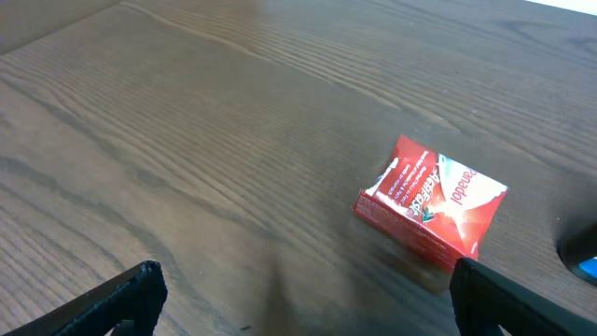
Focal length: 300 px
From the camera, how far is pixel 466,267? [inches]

3 in

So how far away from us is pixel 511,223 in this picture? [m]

0.23 m

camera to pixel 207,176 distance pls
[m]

0.26 m

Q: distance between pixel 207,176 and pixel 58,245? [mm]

116 mm

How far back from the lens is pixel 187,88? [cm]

33 cm

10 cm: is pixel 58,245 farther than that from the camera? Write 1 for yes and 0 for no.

1

